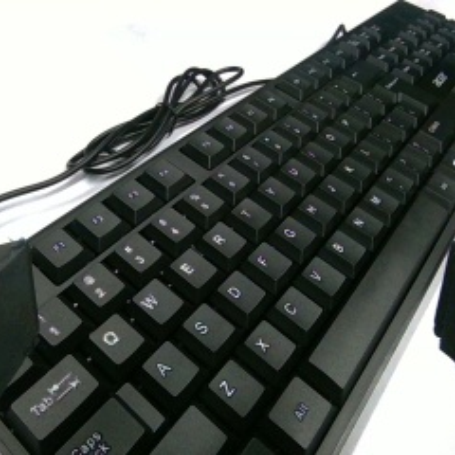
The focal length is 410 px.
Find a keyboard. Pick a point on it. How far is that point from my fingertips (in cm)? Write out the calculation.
Where the fingertips would meet: pixel (234, 254), depth ≈ 11.4 cm
Keyboard: pixel (234, 275), depth ≈ 15.4 cm
Forward = object depth - fingertip depth = 15.4 - 11.4 = 4.0 cm
Right of the fingertips ≈ 0.3 cm
Down from the fingertips ≈ 1.1 cm
Straight-line distance = √(forward² + right² + down²) = √(4.0² + 0.3² + 1.1²) = 4.2 cm
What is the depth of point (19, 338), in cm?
8.1
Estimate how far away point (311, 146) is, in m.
0.208
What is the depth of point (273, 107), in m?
0.225
